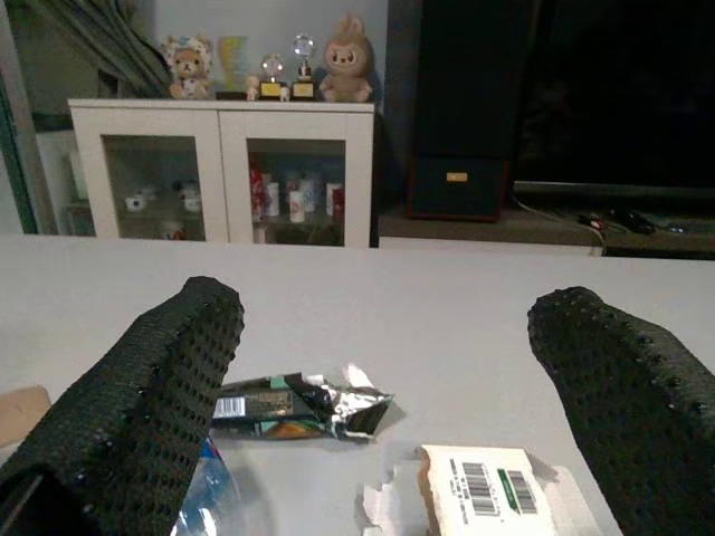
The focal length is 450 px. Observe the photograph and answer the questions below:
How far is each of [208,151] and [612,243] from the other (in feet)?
3.069

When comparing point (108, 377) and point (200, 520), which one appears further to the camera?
point (200, 520)

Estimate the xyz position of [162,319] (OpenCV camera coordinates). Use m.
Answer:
(-0.033, 0.009, 0.077)

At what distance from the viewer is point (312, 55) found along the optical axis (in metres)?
1.196

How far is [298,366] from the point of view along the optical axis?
13.44 inches

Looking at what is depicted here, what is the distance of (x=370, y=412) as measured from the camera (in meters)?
0.273

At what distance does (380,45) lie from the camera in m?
1.199

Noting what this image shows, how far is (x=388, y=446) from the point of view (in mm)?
266

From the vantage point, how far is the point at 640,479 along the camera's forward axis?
0.222ft

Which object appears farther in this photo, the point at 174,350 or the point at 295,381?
the point at 295,381

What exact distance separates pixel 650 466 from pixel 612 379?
0.53 inches

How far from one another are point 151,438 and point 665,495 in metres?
0.073

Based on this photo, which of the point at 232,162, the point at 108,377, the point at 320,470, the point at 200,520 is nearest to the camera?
the point at 108,377

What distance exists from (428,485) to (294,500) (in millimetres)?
72

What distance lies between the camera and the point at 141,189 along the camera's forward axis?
1.099 metres

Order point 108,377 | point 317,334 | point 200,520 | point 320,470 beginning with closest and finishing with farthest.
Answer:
point 108,377 < point 200,520 < point 320,470 < point 317,334

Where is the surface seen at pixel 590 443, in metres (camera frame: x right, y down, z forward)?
(0.043, 0.032, 0.081)

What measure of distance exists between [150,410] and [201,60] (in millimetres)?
1287

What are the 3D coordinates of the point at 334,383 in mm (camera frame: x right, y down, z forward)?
(-16, 85, 322)

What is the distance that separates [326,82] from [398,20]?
0.242 m

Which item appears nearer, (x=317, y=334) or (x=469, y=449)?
(x=469, y=449)

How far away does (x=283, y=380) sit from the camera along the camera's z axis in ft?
0.910

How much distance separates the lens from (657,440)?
6.4 cm
